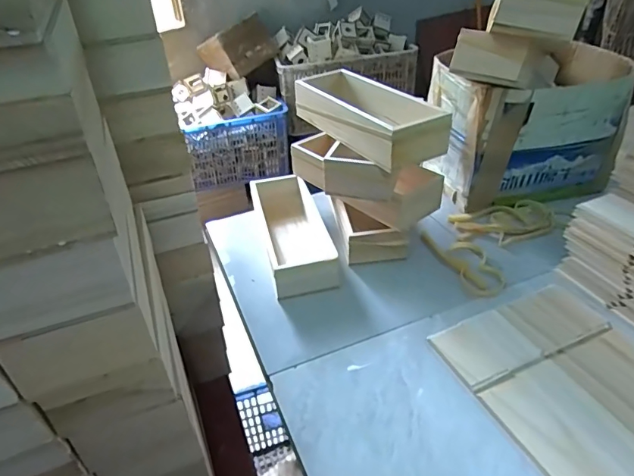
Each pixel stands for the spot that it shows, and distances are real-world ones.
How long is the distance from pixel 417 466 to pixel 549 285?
1.192 ft

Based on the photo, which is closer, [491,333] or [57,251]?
[57,251]

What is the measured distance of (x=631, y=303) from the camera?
2.053ft

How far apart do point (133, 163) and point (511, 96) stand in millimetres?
589

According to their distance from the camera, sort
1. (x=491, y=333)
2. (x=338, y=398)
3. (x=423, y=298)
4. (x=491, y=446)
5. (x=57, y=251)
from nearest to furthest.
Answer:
(x=57, y=251) → (x=491, y=446) → (x=338, y=398) → (x=491, y=333) → (x=423, y=298)

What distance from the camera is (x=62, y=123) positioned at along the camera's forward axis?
0.240m

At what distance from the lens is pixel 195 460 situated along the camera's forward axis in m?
0.477

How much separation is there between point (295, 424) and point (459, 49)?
0.583 m

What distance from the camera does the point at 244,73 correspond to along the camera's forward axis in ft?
6.538

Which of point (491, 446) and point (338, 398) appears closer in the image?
point (491, 446)

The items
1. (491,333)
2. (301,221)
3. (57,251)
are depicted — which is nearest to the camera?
(57,251)

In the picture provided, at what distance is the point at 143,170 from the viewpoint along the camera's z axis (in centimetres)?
60.8

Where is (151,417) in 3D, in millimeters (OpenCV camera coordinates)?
(-152, 165, 405)

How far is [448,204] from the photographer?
2.954ft

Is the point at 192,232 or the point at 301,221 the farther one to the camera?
the point at 301,221

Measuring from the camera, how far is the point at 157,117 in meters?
0.581

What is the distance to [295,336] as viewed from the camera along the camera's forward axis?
636mm

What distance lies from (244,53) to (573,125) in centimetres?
150.2

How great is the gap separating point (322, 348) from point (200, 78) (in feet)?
5.763

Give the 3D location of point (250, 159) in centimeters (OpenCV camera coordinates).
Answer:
(-30.4, -35.4, 201.5)

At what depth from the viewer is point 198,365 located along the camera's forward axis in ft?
2.726

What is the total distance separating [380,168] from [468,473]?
39.2 cm

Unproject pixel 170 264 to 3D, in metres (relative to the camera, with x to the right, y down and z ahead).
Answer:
(-0.230, 0.041, 0.692)
